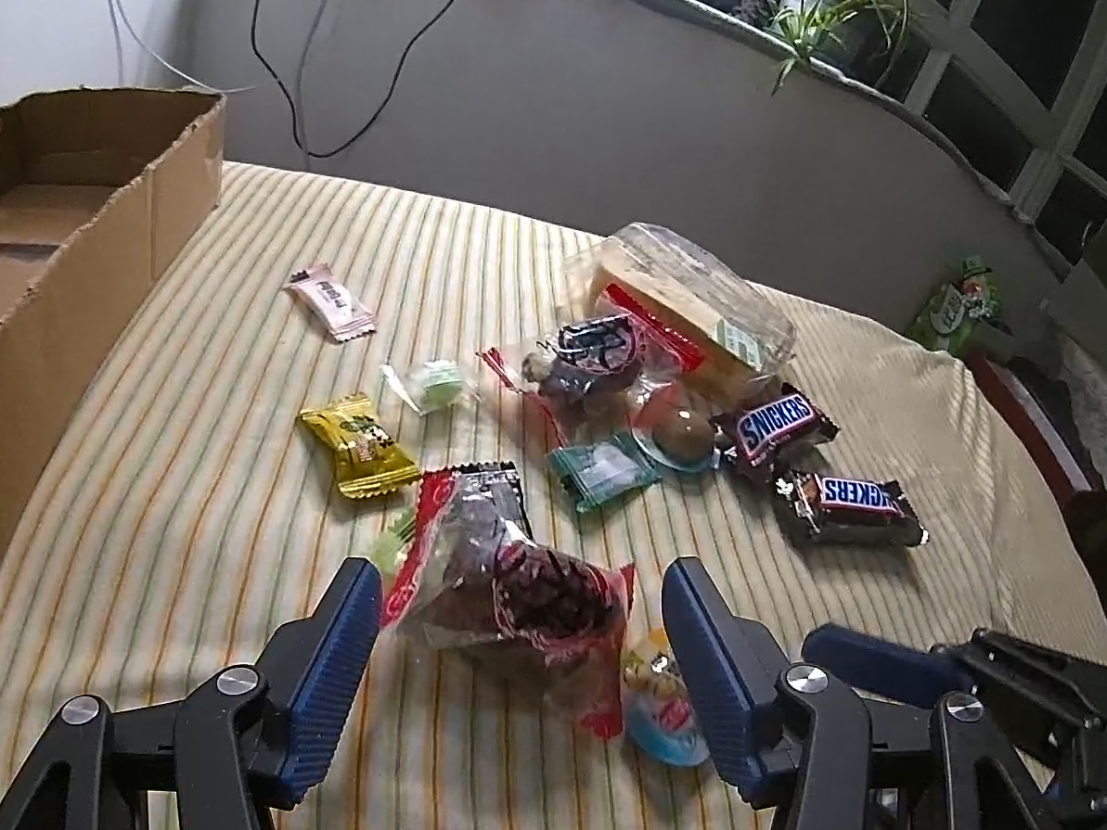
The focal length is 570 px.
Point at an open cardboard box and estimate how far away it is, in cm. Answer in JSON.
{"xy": [98, 242], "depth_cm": 14.6}
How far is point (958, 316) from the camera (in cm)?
75.6
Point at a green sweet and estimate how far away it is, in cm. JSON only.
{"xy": [436, 383], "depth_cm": 21.3}
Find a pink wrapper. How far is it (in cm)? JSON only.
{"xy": [330, 300], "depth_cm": 23.5}
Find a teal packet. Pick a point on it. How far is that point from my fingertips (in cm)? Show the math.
Where the fingertips would meet: pixel (521, 569), depth ≈ 13.1 cm
Teal packet: pixel (604, 470), depth ≈ 21.1 cm
Forward = object depth − fingertip depth = 21.1 − 13.1 = 8.0 cm
Right of the fingertips ≈ 3.1 cm
Down from the fingertips ≈ -1.6 cm
Straight-line distance = √(forward² + right² + down²) = √(8.0² + 3.1² + (-1.6)²) = 8.7 cm
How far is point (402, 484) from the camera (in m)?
0.183
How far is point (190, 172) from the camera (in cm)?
21.4
